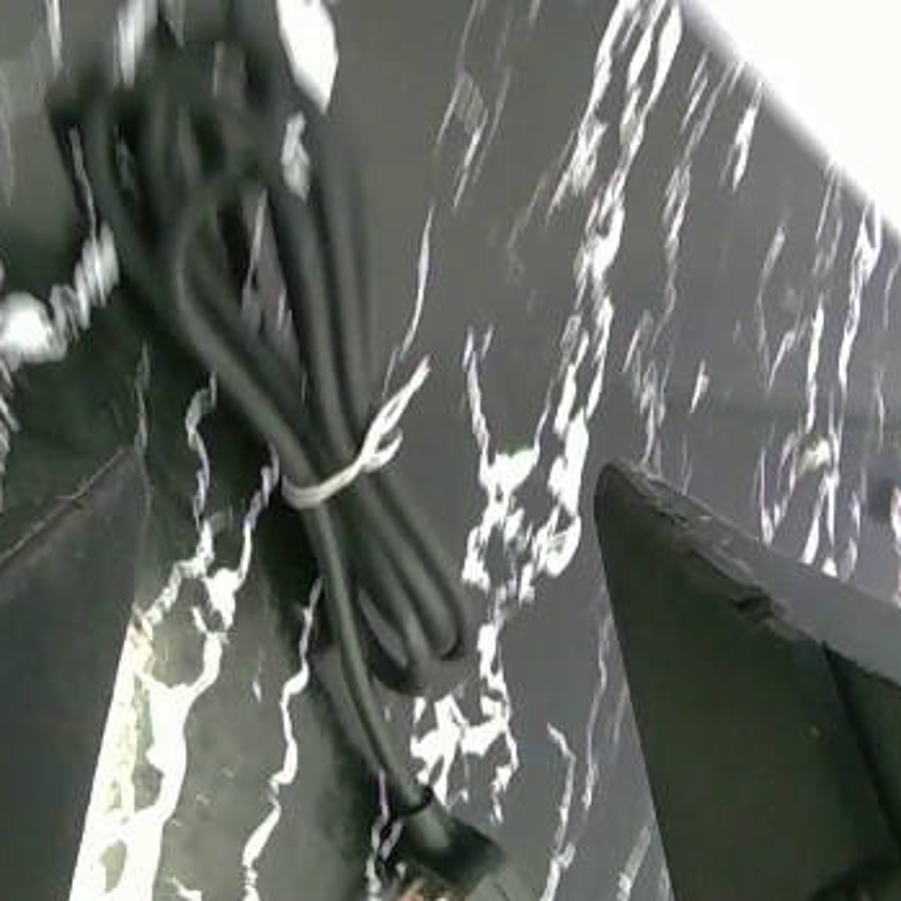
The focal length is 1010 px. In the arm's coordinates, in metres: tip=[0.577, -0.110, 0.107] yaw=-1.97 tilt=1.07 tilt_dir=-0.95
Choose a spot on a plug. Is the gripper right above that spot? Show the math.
Plug: at (465, 899)
Spot straight below the gripper: (68, 440)
Gap right in the picture ≈ 0.107 m
Gap up in the picture ≈ -0.133 m
Picture right, in the arm's axes = (cos(yaw), sin(yaw)) = (cos(-1.97), sin(-1.97)) = (-0.389, -0.921)
Picture up, in the arm's axes = (-sin(yaw), cos(yaw)) = (0.921, -0.389)
Move = gap right × picture right + gap up × picture up = 0.107 × (-0.389, -0.921) + (-0.133) × (0.921, -0.389) = (-0.164, -0.047) m
Target = tip + move = (0.577, -0.110) + (-0.164, -0.047) = (0.413, -0.157) m
Length of the move = √((-0.164)² + (-0.047)²) = 0.171 m
Lined up (within 0.02 m)? 0.171 ≥ 0.02, so no
